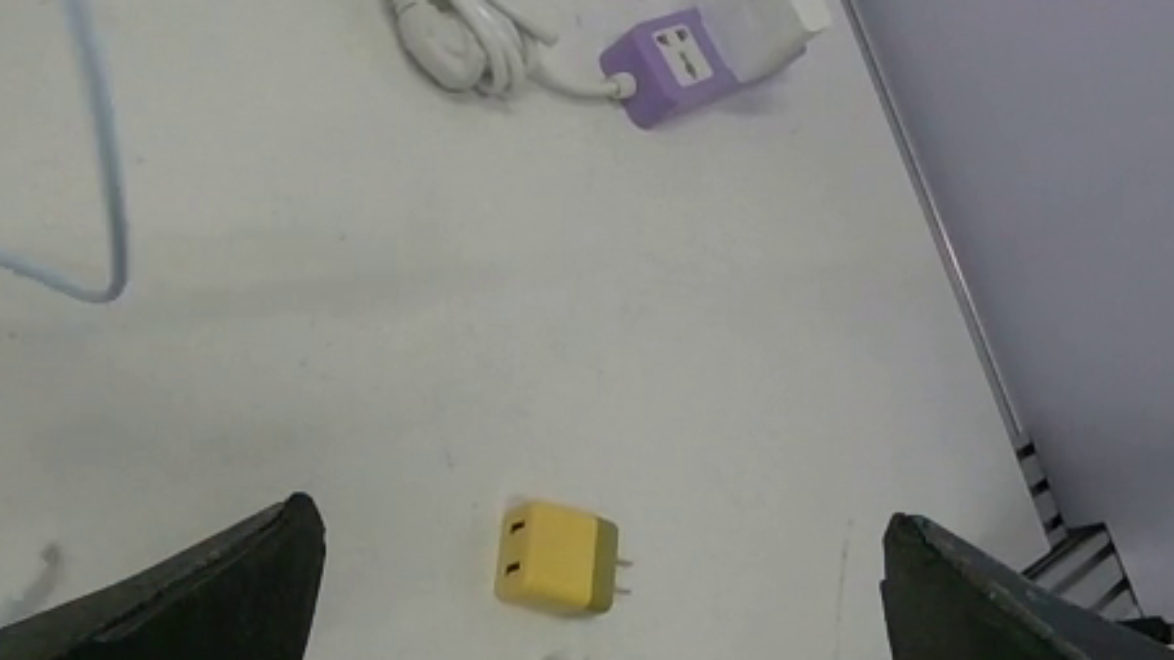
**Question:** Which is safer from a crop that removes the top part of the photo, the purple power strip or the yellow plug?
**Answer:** The yellow plug

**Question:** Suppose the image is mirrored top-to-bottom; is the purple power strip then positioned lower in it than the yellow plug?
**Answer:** Yes

